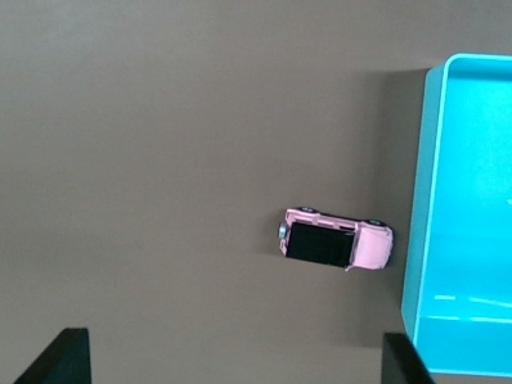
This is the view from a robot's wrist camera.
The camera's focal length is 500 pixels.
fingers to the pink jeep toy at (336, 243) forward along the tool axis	0.385 m
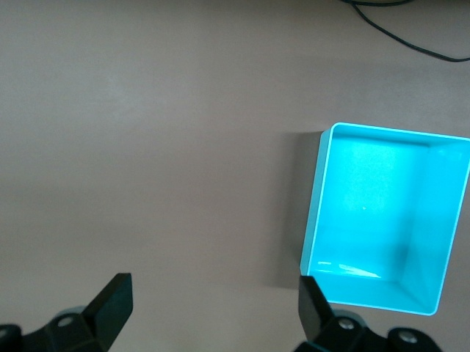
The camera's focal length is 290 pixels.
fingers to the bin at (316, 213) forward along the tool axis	0.344 m
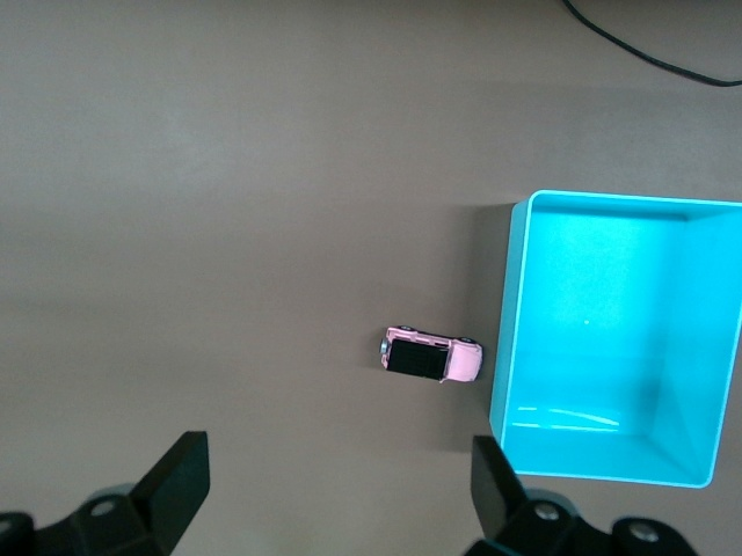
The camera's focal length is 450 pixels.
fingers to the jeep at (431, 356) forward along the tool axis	0.391 m
